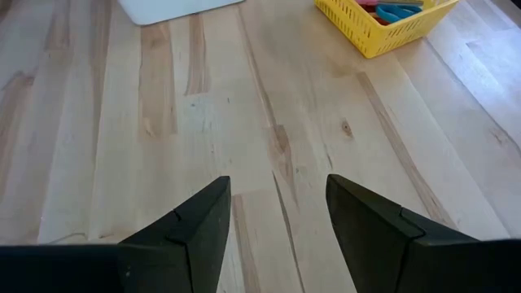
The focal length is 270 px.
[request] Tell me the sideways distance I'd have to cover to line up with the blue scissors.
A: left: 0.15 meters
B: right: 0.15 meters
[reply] B: right: 0.15 meters
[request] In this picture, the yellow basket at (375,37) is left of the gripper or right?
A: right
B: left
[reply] A: right
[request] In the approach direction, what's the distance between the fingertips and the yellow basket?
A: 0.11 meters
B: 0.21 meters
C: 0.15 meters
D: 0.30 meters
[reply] B: 0.21 meters
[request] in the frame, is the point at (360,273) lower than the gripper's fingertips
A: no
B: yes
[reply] B: yes
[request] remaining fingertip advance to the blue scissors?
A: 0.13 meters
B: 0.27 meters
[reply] B: 0.27 meters
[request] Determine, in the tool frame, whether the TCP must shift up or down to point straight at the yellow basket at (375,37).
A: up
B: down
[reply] A: up
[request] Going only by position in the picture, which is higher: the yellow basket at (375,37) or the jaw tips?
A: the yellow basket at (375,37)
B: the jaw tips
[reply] A: the yellow basket at (375,37)
